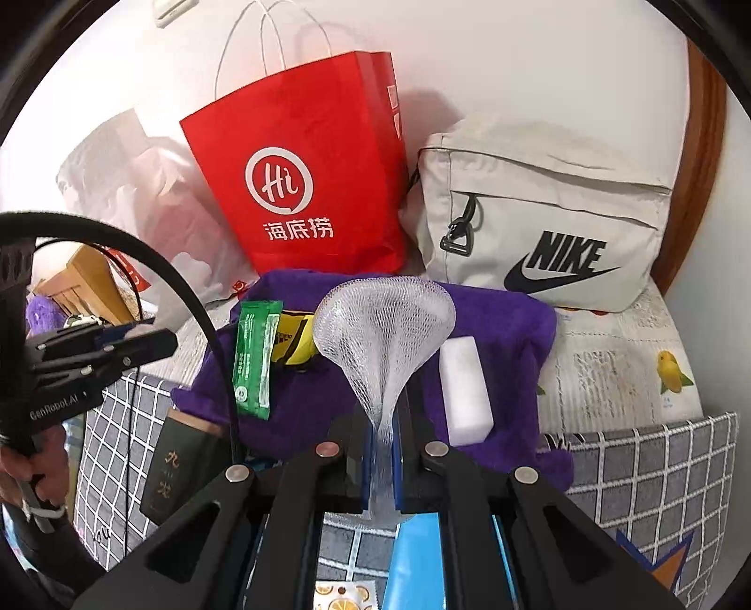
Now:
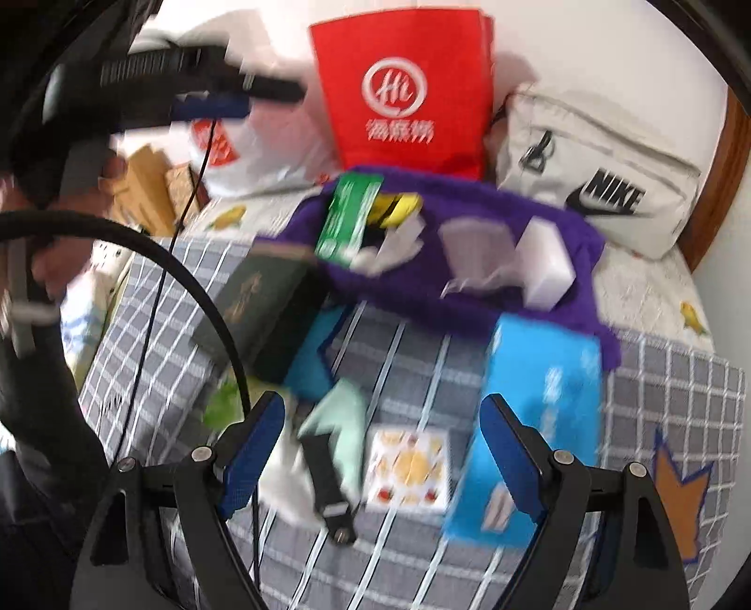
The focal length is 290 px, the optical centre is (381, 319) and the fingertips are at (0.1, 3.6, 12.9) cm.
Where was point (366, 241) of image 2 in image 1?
[275, 383]
